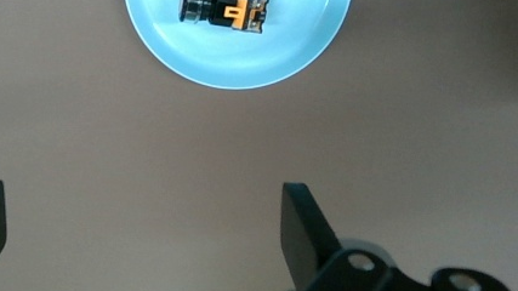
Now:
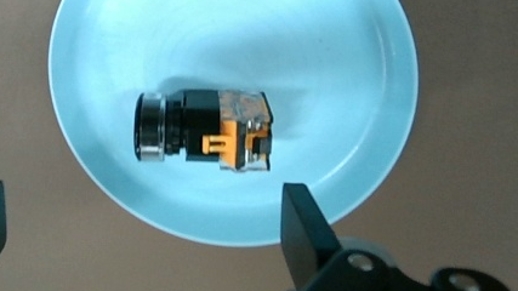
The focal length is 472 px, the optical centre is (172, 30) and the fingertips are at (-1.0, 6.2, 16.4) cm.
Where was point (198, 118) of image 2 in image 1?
out of view
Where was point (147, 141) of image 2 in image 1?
[190, 8]
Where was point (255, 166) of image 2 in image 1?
[253, 30]
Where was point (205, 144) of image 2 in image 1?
[226, 12]
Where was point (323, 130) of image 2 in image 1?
[293, 19]
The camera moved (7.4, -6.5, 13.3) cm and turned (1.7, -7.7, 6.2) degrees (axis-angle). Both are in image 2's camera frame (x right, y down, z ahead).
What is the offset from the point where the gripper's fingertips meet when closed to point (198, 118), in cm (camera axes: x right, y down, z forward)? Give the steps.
Same point in image 1: out of view, so can't triangulate
Depth ≈ 22.7 cm
Right of the camera = (x - centre x) * depth / focal length = (198 - 172) * 22.7 / 472 = 1.3 cm
Down from the camera = (y - centre y) * depth / focal length = (118 - 30) * 22.7 / 472 = 4.2 cm
From the fingertips = (right, down, depth) - fingertips = (1.3, 4.2, 22.7) - (-1.0, 6.2, 16.4) = (2.3, -2.0, 6.3) cm
Between the fingers? no
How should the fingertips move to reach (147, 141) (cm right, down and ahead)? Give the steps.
Same point in image 1: (190, 8)
Lens distortion: small
Corrected for the turn = (190, 8) rotated by (-1.7, 7.7, -6.2) degrees = (252, 17)
Parallax in y = 17 - 141 = -124 px
Pixels from centre = 17 - 30 = -13 px
Depth = (focal length * move down - pixels from centre * move ahead) / parallax = (472 * (-6.5) - (-13) * 13.3) / (-124) = (-3068 - (-172.9)) / (-124) = -2895.1 / (-124) = 23.3 cm
Right of the camera = (x - centre x) * depth / focal length = (147 - 172) * 23.3 / 472 = -1.2 cm
Down from the camera = (y - centre y) * depth / focal length = (141 - 30) * 23.3 / 472 = 5.5 cm
From the fingertips = (right, down, depth) - fingertips = (-1.2, 5.5, 23.3) - (-1.0, 6.2, 16.4) = (-0.2, -0.7, 6.9) cm
Between the fingers? no
